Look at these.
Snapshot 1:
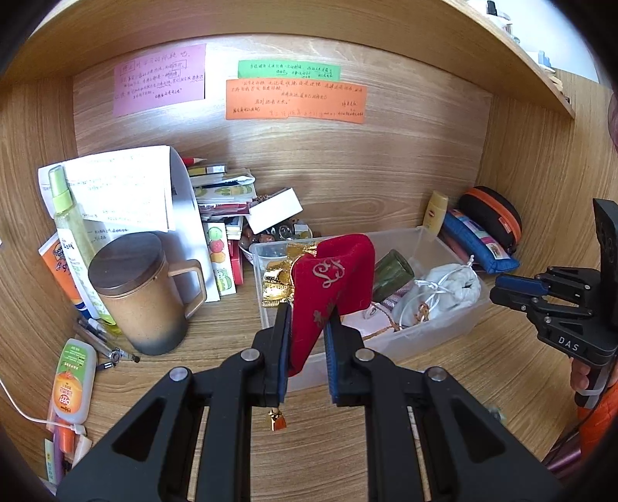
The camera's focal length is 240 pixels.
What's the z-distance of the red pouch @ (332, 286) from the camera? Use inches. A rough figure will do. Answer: That's 4 inches.
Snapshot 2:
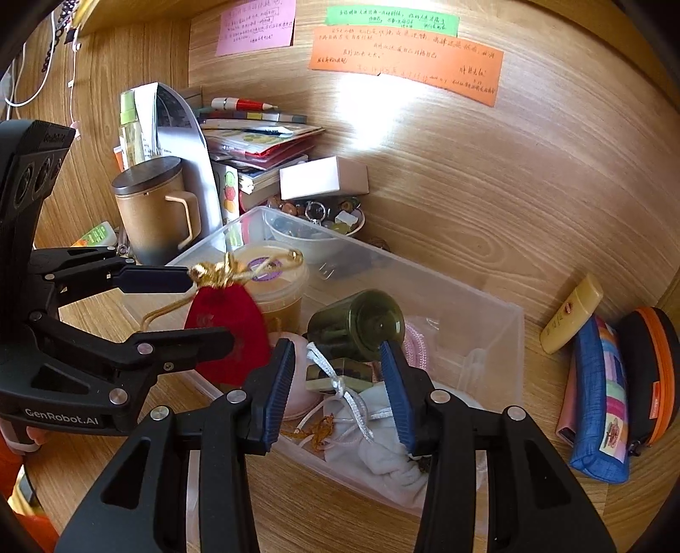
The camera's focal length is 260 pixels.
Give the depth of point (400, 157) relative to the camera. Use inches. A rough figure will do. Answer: About 10 inches.
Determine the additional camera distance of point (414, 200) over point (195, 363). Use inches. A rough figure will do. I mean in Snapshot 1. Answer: Roughly 9 inches farther from the camera.
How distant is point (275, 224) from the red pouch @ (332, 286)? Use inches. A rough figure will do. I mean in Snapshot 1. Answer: Straight line: 9 inches.
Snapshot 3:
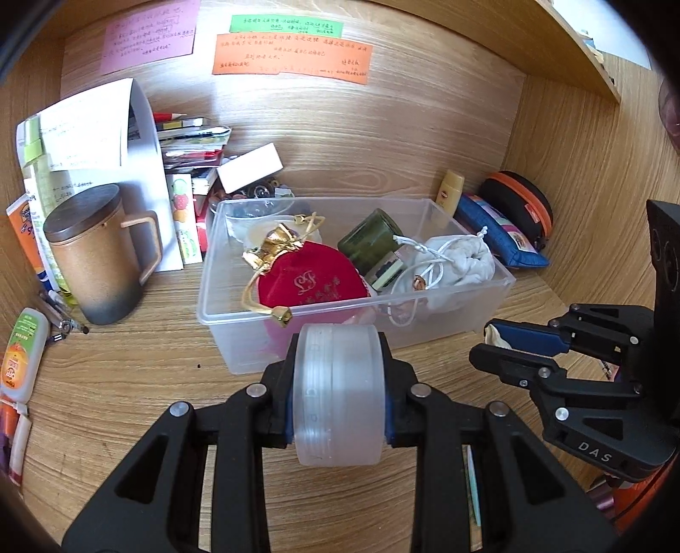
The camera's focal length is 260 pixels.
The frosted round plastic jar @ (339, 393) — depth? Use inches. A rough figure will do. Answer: That's 3 inches.
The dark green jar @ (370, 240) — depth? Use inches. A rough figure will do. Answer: Around 9 inches.
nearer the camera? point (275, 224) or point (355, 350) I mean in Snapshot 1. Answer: Point (355, 350) sits closer.
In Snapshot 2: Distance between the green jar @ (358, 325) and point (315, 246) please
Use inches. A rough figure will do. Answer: Just about 5 inches.
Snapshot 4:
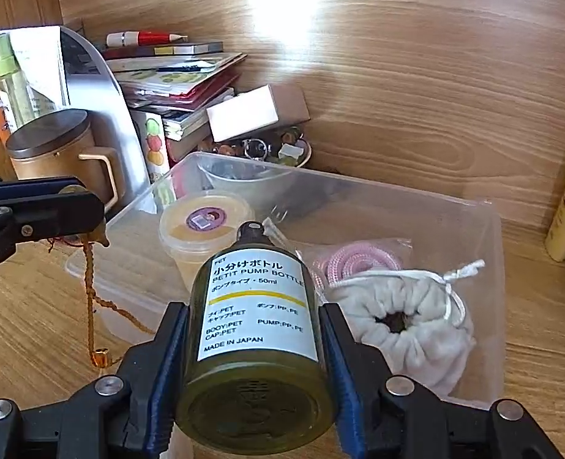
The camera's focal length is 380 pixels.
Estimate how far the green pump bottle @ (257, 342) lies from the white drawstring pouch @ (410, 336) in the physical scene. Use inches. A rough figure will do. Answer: Approximately 3 inches.
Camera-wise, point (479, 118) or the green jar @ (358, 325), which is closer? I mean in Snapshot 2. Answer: The green jar @ (358, 325), I think.
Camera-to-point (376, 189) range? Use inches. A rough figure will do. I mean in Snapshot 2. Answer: 11 inches.
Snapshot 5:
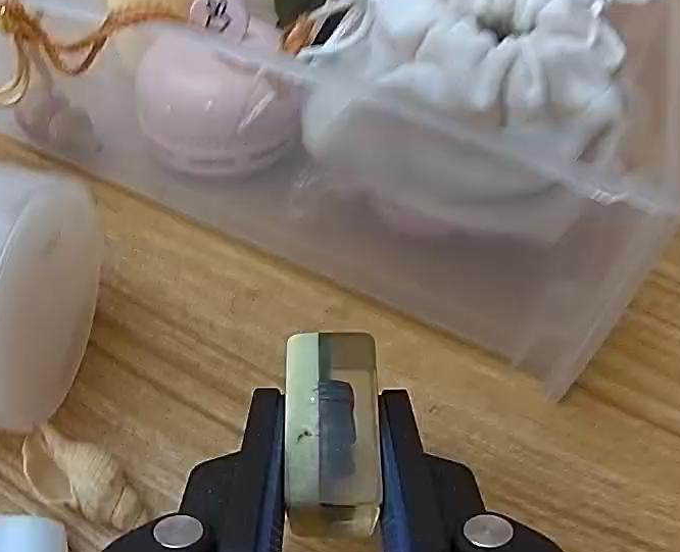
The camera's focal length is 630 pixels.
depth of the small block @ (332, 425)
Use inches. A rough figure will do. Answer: Roughly 4 inches.
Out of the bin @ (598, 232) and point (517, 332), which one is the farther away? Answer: Probably point (517, 332).
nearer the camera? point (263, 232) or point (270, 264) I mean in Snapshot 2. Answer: Point (270, 264), by the look of it.
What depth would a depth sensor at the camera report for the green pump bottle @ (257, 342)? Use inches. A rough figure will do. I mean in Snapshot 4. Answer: Somewhere near 3 inches.
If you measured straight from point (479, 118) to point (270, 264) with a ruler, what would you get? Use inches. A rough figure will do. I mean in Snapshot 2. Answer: About 9 inches apart.
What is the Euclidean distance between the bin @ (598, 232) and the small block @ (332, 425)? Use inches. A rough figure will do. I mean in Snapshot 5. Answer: Best guess: 3 inches.
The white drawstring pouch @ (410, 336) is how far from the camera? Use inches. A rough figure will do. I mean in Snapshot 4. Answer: Its depth is about 5 inches.
